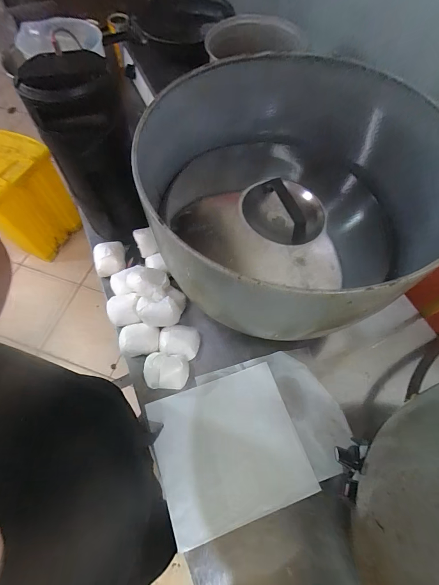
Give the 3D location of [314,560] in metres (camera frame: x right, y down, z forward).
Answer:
(0.163, 0.458, 0.501)

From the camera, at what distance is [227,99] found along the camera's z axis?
0.547m

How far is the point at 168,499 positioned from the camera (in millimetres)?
525

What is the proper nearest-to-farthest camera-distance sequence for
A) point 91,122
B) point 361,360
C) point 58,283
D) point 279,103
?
point 91,122
point 279,103
point 361,360
point 58,283

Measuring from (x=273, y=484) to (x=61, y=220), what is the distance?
1.509 meters

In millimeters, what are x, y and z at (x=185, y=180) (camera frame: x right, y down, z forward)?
(-80, -266, 695)

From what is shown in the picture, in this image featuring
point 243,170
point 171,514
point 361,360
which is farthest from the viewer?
point 361,360

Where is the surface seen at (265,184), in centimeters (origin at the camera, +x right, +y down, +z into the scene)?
(8.7, -20.4, 55.4)

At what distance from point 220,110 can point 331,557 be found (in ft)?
2.716

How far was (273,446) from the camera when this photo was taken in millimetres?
559

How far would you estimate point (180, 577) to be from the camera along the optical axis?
43.53 inches

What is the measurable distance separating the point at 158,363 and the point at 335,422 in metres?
0.369

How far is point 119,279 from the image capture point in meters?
0.658

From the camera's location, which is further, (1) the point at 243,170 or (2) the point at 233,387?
(1) the point at 243,170

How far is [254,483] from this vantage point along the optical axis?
21.19 inches

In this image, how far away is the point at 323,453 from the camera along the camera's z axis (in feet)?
1.868

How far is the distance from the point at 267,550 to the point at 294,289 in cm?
49.3

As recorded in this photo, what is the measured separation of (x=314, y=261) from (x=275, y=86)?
338mm

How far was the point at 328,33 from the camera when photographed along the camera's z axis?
76.8 centimetres

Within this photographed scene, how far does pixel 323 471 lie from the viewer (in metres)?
0.562

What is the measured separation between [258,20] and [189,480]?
98.3 centimetres

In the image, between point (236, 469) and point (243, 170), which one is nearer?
point (236, 469)

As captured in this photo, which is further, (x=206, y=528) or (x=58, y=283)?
(x=58, y=283)
